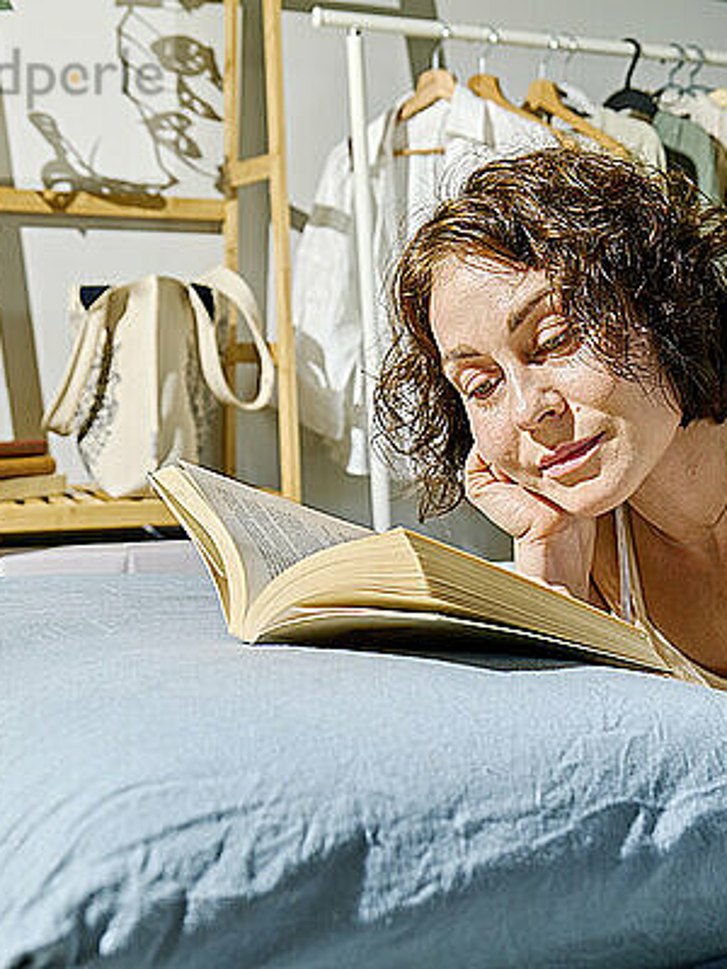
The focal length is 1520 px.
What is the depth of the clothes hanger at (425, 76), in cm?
267.6
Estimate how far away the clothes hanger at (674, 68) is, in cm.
299.7
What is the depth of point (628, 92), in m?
2.893
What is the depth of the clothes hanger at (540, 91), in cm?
274.5
